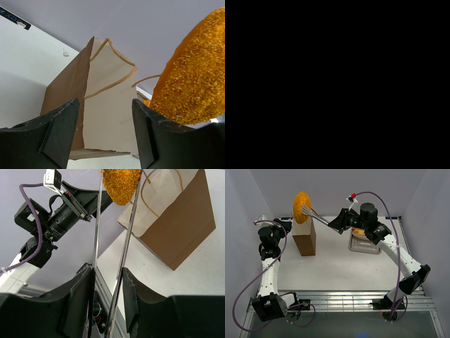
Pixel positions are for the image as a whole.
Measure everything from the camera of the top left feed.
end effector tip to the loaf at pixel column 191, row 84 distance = 9.4 centimeters.
